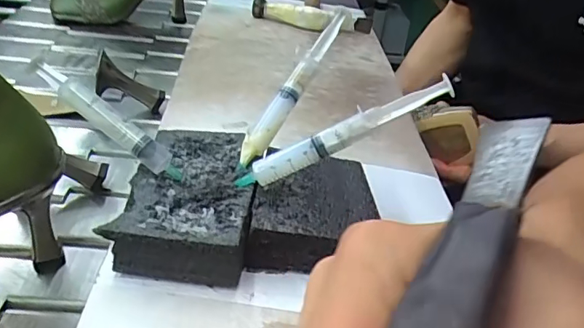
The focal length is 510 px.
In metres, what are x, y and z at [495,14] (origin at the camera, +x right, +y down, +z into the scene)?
(0.350, -0.258, 0.883)

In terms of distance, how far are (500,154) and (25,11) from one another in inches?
34.77

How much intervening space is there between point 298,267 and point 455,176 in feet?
1.053

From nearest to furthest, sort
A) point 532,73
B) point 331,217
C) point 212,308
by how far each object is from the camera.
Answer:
1. point 212,308
2. point 331,217
3. point 532,73

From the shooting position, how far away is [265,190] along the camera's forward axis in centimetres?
33.9

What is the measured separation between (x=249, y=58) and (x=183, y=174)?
0.284 meters

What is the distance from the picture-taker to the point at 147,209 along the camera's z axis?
31.2 centimetres

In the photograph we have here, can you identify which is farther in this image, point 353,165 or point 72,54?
point 72,54

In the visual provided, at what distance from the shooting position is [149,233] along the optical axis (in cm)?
29.2

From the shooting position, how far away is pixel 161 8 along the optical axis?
92.1 cm

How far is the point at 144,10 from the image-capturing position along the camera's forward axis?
3.037 ft

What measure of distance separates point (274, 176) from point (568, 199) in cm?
17.2

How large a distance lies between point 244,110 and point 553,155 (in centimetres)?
39.3

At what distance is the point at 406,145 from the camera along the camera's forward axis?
1.584 feet

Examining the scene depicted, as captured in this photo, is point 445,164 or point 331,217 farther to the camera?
point 445,164

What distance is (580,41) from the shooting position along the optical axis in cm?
62.9

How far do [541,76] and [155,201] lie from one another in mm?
550

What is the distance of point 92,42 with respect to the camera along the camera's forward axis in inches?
30.17

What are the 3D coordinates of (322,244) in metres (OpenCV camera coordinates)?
(0.019, 0.050, 0.315)

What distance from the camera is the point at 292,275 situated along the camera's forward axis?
1.064 feet

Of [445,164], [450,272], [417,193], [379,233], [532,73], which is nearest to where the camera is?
[450,272]

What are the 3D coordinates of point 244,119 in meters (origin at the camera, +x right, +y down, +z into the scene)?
(-0.044, -0.042, 0.482)

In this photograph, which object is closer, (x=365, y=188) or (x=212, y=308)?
(x=212, y=308)
